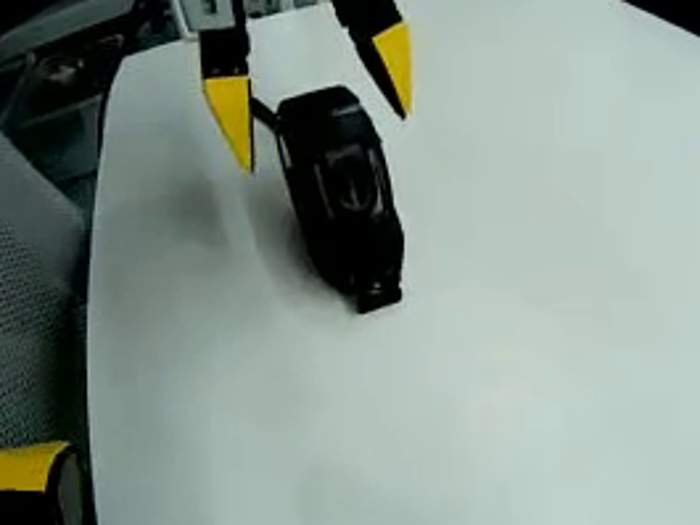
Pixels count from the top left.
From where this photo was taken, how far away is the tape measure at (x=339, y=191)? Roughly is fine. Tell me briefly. The distance between the lens and the tape measure at (x=339, y=191) is 25 centimeters.
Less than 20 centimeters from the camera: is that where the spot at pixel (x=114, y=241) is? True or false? false
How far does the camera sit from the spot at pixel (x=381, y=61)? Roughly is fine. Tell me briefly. The camera sees the spot at pixel (x=381, y=61) at a depth of 26 centimeters.
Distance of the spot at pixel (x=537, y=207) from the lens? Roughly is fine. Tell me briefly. The depth of the spot at pixel (x=537, y=207) is 32 centimeters.
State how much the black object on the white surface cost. I can't tell from the photo what the black object cost.
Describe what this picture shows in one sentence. A black object lies on a white surface between two yellow-tipped gripper fingers, with grey mesh material and dark clutter off to the left.
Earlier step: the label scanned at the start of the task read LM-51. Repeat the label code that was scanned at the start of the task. The label code scanned at the start was LM-51.
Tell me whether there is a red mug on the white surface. No, there is no red mug on the white surface.
